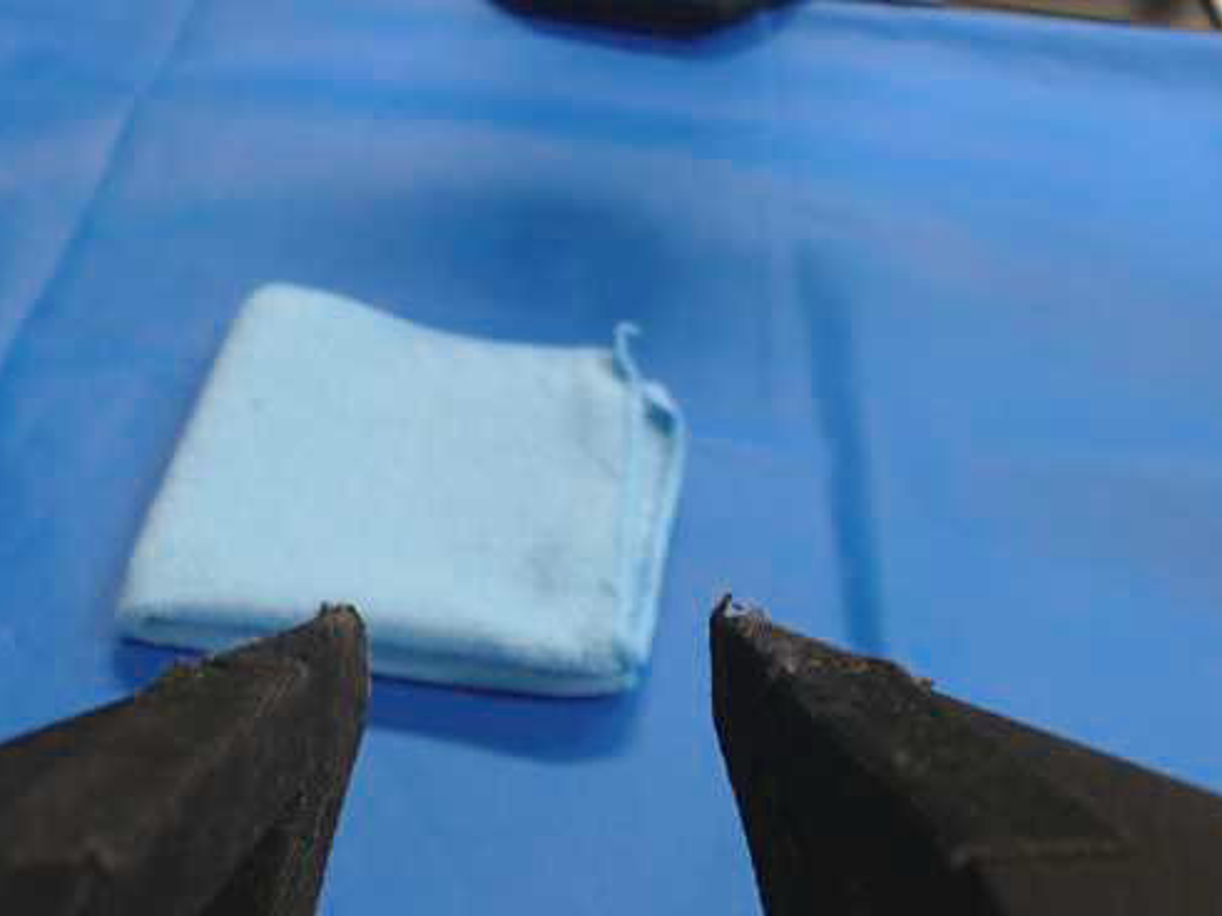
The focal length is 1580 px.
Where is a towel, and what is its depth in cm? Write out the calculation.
Position in the image: (409, 489)
Edges: (169, 462), (673, 521)
Size in the image = sqrt((673 - 169)**2 + (521 - 462)**2) = 507 px
True size ~ 15.6 cm
Distance = focal length * true size / size in the image = 1580 * 15.6 / 507 = 48.6 cm
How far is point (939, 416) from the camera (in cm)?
55.8
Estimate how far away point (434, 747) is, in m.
0.433
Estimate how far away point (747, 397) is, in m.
0.556
